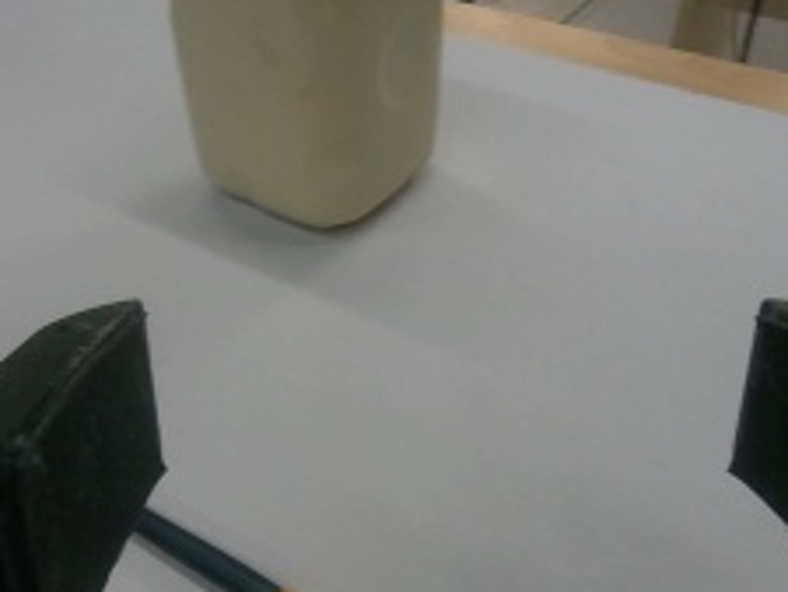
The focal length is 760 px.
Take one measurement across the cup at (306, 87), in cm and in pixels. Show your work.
Real span ≈ 9.5 cm
Endpoints: (183, 87), (436, 87)
Apparent span = 436 − 183 = 253 px
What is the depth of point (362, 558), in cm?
19.9
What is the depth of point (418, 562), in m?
0.20
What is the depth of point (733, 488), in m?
0.21
